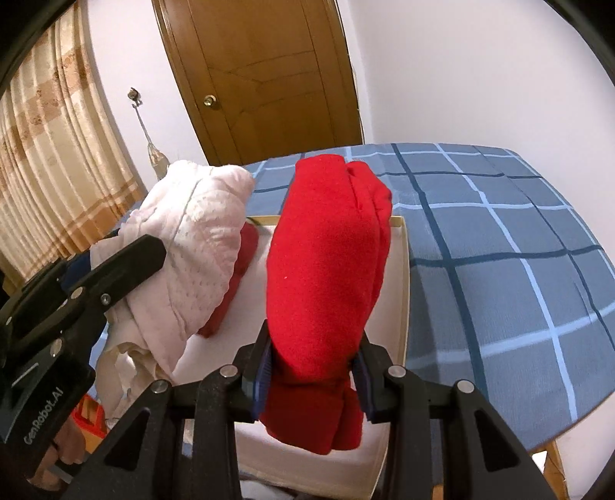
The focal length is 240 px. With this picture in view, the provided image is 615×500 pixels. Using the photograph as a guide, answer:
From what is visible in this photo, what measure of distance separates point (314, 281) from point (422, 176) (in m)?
0.353

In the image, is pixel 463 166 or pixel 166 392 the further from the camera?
pixel 463 166

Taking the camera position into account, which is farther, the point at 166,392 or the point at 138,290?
the point at 138,290

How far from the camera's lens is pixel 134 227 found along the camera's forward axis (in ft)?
0.331

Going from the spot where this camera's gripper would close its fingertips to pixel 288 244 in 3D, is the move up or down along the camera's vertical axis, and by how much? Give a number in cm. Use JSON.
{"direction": "up", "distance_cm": 4.5}

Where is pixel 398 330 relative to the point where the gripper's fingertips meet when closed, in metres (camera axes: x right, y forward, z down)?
(0.073, 0.053, 0.018)

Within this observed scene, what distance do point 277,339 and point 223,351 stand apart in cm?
14.2

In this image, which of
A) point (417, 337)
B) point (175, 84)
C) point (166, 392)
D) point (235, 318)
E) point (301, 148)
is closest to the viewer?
point (166, 392)

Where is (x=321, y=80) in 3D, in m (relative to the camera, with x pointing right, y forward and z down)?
(0.060, 0.981, -0.992)

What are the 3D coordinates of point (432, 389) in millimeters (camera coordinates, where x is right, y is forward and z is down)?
(44, 67, 44)

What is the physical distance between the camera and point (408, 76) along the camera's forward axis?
2.193 feet

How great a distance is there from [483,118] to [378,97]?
0.729m

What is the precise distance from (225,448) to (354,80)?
1469mm

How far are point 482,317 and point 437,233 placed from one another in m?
0.119

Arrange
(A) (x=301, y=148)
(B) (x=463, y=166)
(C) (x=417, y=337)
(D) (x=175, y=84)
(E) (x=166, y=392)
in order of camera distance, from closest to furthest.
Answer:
(E) (x=166, y=392)
(C) (x=417, y=337)
(B) (x=463, y=166)
(D) (x=175, y=84)
(A) (x=301, y=148)

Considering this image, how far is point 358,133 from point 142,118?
1.247 m

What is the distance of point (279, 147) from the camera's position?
120.4 cm

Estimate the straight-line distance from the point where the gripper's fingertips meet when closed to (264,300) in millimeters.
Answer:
119

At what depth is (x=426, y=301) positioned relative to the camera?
0.196 meters

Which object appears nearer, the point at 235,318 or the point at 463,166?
the point at 235,318

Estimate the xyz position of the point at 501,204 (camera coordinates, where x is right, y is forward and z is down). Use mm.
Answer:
(289, 262, -92)

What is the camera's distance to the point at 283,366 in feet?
0.304

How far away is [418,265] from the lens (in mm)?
226

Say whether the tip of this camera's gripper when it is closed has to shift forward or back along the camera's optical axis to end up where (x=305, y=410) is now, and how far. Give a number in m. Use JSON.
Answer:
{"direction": "back", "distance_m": 0.040}

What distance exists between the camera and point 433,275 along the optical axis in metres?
0.214

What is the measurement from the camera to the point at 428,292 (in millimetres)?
202

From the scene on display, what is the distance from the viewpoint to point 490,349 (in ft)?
0.482
